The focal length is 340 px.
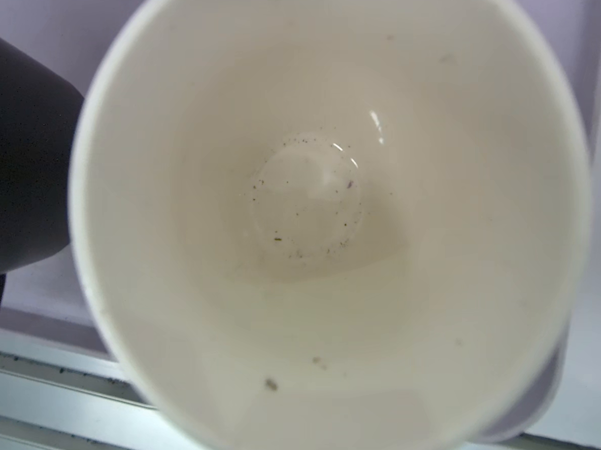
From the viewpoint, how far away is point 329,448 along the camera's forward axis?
5.8 cm

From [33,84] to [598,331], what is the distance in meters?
0.236

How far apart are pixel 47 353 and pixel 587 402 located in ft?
0.833

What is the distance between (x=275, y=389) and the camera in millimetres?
69

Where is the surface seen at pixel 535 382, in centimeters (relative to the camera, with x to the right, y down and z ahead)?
(10.0, 6.2, 15.1)

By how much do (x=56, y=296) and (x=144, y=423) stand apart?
0.073m

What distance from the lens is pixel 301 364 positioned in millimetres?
78

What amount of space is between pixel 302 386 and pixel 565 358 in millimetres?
145

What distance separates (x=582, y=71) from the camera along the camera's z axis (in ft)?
0.465

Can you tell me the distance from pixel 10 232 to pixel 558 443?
0.742ft

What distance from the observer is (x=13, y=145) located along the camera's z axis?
0.095 meters

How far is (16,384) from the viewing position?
0.181m

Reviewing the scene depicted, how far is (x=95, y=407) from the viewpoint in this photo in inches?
7.03

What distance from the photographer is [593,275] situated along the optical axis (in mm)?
151

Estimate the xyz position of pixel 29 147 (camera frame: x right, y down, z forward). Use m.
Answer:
(-0.081, -0.022, 0.101)

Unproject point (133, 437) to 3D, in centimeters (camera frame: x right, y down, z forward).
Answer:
(-8.2, 9.7, 17.8)

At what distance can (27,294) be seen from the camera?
6.88 inches
